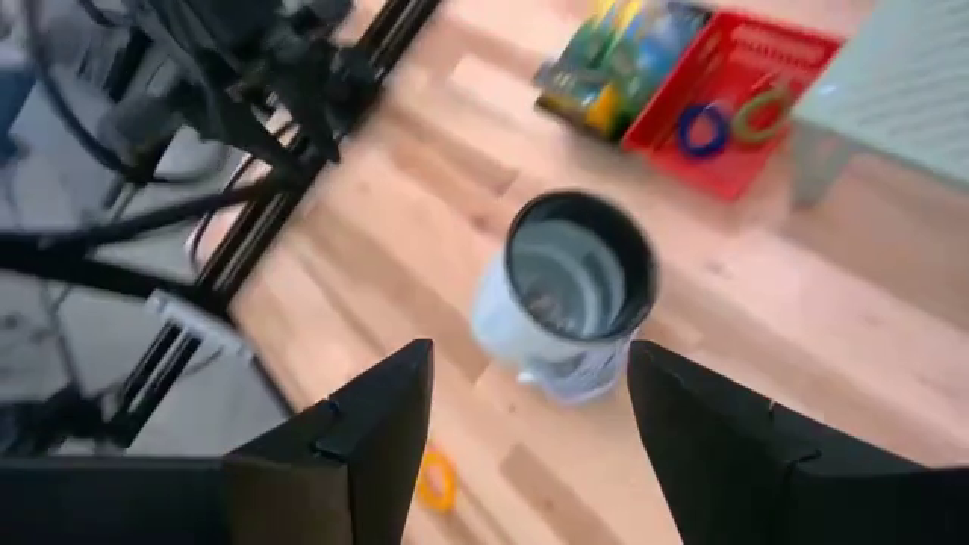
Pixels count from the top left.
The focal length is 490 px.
Compute the lateral displacement of the white container at (567, 294) from the center of the fingertips. Use millimetres. Answer: right: 60
Range to the white container at (567, 294)? Use millimetres. Digits only. Answer: 428
